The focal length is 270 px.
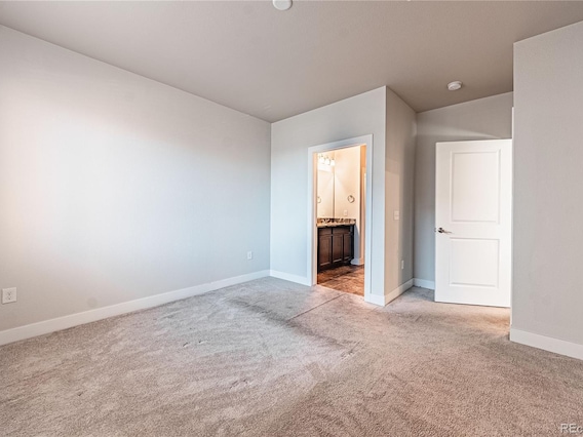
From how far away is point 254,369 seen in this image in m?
1.94

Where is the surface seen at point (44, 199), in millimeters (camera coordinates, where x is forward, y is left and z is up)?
(2516, 2254, 174)

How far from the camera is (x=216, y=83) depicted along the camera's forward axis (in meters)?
3.25

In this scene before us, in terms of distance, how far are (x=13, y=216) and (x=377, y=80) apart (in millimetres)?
3787

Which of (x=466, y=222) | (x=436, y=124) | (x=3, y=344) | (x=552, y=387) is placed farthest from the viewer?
(x=436, y=124)

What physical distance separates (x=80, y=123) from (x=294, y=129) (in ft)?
8.88

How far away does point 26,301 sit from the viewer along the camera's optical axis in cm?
245

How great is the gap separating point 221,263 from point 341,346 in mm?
2257

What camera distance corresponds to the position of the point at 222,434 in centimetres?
138

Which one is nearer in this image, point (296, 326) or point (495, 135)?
point (296, 326)

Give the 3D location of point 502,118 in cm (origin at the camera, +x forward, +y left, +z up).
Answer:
(339, -273, 130)

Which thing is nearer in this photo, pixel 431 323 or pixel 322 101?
pixel 431 323

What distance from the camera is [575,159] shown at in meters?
2.06

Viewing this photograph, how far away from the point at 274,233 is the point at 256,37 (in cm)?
291

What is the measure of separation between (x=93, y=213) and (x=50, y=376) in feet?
4.90

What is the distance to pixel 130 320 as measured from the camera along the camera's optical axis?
2806 millimetres

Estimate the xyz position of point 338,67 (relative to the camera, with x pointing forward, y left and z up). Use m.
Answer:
(2.80, -0.49, 1.59)

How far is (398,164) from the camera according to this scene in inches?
139

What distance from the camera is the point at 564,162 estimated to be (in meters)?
2.11

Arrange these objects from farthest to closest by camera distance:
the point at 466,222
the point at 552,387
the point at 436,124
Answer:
the point at 436,124 > the point at 466,222 > the point at 552,387

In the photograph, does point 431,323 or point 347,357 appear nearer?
point 347,357

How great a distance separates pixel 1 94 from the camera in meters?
2.32

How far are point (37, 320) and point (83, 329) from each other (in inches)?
14.7
